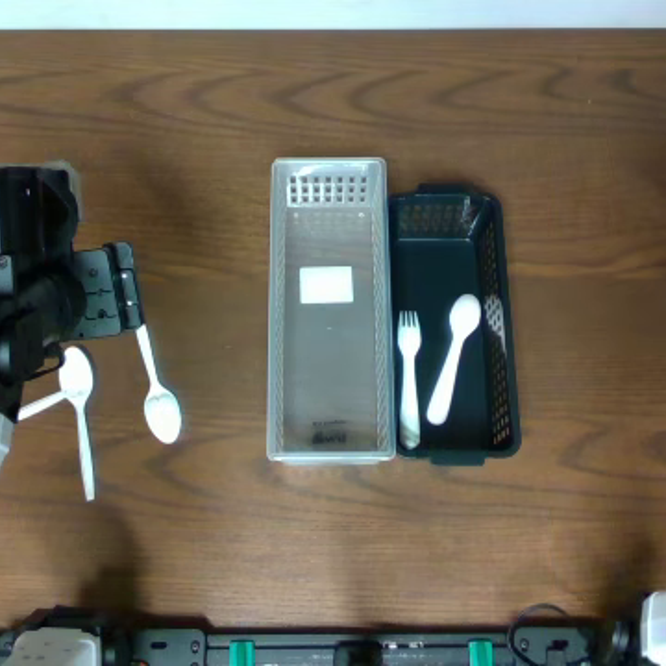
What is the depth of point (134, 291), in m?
0.63
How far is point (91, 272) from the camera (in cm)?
61.2
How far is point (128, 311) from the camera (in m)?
0.64
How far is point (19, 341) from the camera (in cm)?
46.4
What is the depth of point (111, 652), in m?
0.69
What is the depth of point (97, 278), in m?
0.61
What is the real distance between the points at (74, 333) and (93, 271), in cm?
5.0
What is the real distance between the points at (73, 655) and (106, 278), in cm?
28.9
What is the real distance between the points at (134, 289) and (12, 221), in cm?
14.2
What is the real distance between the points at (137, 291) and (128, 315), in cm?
2.0
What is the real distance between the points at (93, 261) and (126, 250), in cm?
3.2
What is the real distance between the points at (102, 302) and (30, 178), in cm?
12.9
